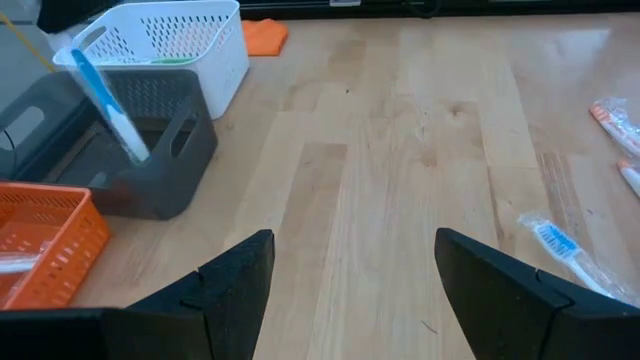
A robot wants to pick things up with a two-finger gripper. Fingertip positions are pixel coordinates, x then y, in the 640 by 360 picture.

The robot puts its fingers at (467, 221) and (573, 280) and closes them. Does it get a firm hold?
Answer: No

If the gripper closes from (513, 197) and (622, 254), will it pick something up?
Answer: No

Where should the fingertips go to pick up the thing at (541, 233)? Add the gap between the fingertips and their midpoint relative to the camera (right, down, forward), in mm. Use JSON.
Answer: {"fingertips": [[535, 279], [561, 222]], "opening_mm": 60, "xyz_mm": [176, 52, 249]}

